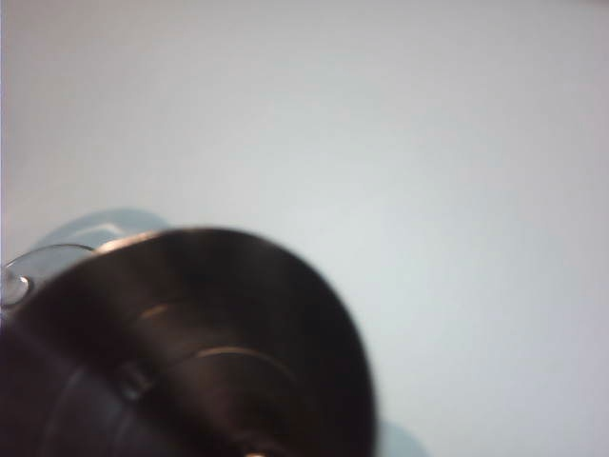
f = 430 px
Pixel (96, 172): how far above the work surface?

0 mm

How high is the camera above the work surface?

166 mm

